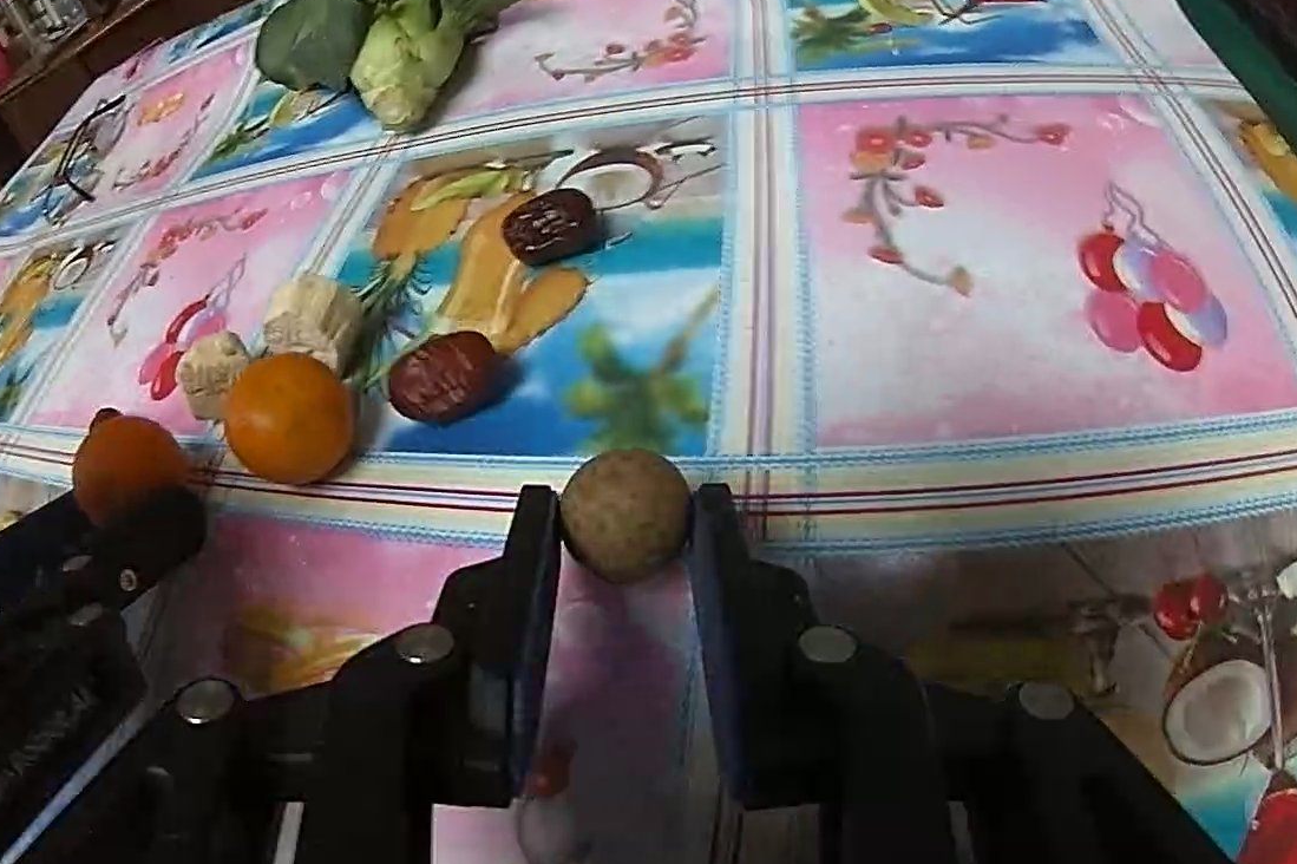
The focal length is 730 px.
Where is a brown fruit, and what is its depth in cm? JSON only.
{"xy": [624, 514], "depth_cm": 10.3}
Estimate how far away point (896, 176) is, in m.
0.179
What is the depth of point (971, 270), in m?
0.152
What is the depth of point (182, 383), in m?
0.173
